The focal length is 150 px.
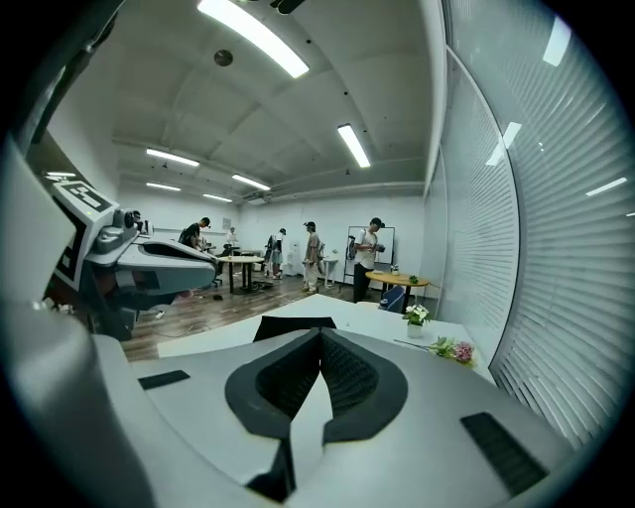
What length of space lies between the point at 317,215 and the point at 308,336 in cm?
479.4

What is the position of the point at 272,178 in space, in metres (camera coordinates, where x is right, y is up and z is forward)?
(-1.771, 2.851, 4.952)

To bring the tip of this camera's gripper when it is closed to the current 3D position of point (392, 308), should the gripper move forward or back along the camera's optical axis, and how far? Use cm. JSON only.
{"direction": "forward", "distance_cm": 104.4}

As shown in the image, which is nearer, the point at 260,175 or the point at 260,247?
the point at 260,175

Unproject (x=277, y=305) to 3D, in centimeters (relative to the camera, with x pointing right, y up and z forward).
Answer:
(-80.6, -89.9, 263.4)

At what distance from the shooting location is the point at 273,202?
5.812m

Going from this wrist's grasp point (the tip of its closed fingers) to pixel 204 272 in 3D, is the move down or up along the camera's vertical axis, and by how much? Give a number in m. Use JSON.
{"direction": "up", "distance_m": 0.036}

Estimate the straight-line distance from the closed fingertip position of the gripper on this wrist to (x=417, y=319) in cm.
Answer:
65.6

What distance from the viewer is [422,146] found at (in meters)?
2.517

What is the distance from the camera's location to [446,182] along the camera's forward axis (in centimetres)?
116.9

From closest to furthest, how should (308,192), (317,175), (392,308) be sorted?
(392,308)
(317,175)
(308,192)

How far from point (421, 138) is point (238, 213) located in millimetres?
7195

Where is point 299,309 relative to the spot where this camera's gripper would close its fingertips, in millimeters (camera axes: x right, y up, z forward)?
(-122, -257, 743)

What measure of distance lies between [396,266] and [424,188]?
209.1cm

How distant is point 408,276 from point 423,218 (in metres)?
1.856

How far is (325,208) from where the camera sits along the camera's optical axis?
4554mm

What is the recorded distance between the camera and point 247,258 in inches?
126.60

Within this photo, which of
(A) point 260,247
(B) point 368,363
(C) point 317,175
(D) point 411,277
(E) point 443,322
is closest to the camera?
(B) point 368,363

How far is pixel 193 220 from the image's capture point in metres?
4.841

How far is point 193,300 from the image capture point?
2303 millimetres

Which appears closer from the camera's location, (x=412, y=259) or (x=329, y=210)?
(x=412, y=259)

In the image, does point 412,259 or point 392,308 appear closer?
point 392,308

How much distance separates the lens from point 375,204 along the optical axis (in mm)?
3768

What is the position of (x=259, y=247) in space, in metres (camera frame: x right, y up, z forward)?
(-2.619, 0.376, 6.099)

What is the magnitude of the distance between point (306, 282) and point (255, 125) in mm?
3785

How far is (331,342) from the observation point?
3.64 inches

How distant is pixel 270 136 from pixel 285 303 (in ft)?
12.383
